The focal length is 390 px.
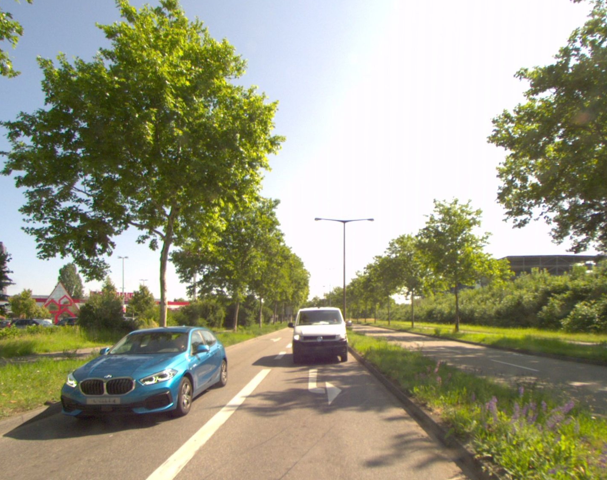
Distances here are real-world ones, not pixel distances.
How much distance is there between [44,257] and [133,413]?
1169 cm

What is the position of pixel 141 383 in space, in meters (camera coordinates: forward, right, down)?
(5.49, -2.37, 2.10)

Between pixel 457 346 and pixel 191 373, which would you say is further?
pixel 457 346

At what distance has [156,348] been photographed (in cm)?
782

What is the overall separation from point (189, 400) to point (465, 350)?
18.9 meters

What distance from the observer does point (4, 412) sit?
21.0 ft

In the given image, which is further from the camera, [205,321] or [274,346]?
[205,321]

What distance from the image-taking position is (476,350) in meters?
21.0

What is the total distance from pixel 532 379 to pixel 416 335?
26131 mm

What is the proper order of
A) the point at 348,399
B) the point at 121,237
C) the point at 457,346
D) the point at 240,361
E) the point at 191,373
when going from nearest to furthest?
the point at 191,373 → the point at 348,399 → the point at 240,361 → the point at 121,237 → the point at 457,346

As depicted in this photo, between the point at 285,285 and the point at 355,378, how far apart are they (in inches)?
1443

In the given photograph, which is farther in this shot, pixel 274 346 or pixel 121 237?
pixel 274 346

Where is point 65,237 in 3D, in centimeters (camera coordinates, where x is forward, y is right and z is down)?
(1475, -859, 2)

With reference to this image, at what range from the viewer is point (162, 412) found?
5.41 metres

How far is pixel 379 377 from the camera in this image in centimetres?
914

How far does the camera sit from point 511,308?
42235mm

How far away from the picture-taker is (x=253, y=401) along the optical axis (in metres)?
7.37

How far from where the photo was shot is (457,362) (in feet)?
47.4

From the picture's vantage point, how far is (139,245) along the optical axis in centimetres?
1914

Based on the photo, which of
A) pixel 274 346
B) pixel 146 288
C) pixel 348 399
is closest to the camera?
pixel 348 399

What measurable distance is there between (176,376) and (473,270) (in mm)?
27973

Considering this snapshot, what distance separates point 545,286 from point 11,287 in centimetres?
4438

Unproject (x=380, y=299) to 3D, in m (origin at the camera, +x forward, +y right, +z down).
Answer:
(73.47, 14.98, 11.39)
